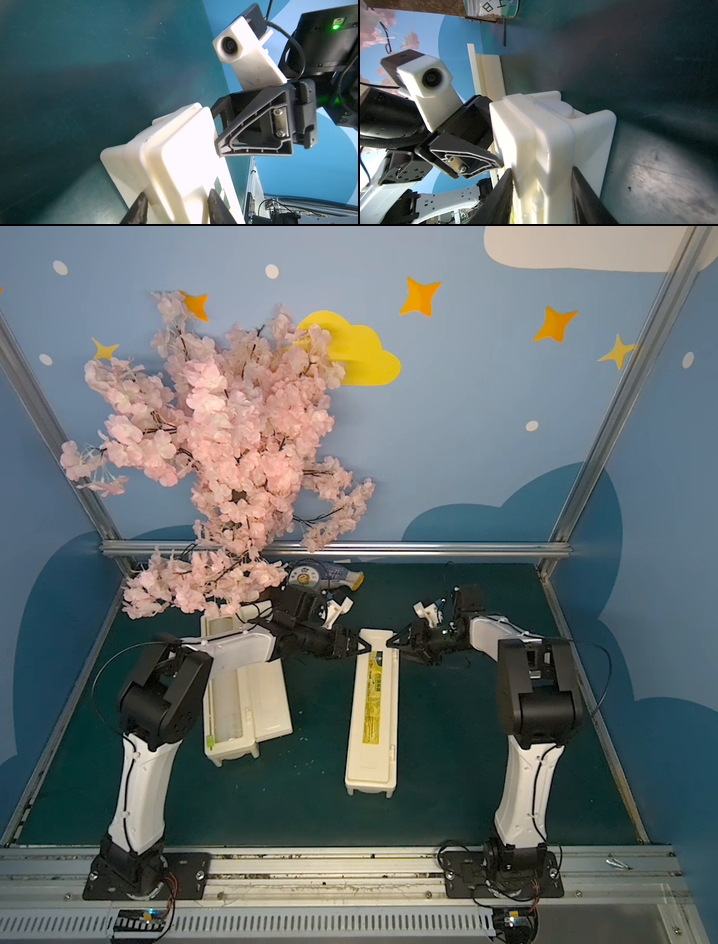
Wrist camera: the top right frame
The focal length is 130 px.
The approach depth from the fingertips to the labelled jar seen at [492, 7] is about 21.2 centimeters.
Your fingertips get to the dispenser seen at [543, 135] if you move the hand 0.3 centimeters to the right, 3.7 centimeters up and 0.2 centimeters forward.
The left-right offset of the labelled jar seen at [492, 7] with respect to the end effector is 8.7 centimeters to the left.
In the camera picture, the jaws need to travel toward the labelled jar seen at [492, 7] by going up.
